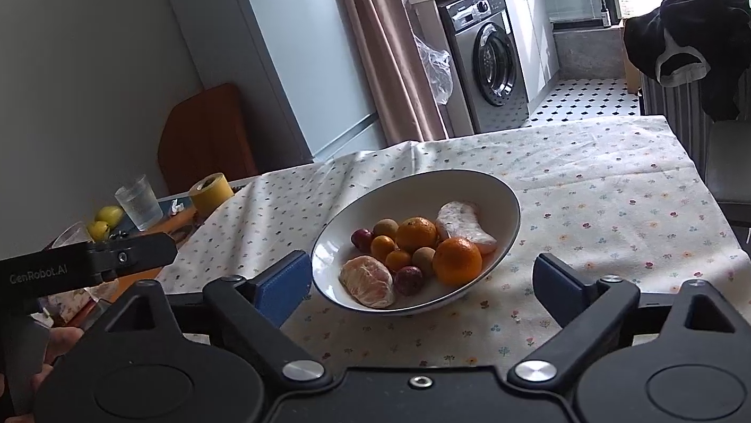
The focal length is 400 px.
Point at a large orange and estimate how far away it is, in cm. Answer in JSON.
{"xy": [457, 260], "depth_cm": 31.2}
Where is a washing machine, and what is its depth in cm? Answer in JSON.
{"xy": [475, 20], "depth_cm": 182.9}
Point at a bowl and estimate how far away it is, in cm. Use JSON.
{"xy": [422, 193], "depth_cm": 44.5}
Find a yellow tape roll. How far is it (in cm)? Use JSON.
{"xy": [213, 191], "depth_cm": 63.3}
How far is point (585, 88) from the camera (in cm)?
251.3
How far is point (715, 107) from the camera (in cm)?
92.7
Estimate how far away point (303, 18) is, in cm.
113.5
